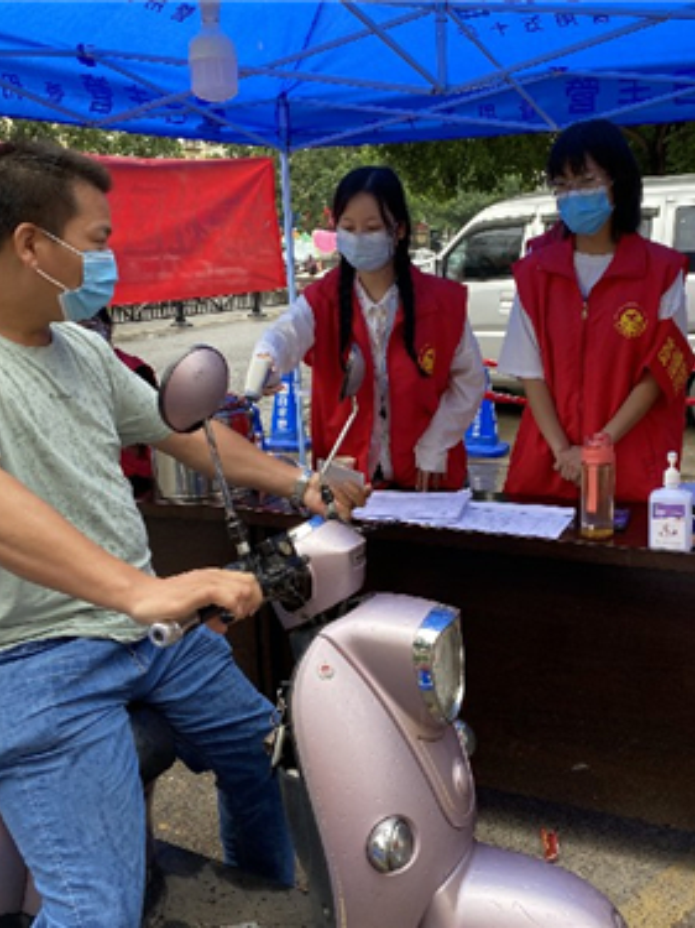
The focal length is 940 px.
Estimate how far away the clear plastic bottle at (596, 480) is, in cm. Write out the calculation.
Edge pixels: (598, 433), (596, 539)
True size ~ 28.3 cm
Size in pixels = sqrt((598 - 596)**2 + (539 - 433)**2) = 106 px
Depth = focal length * true size / size in pixels = 940 * 28.3 / 106 = 251.0 cm
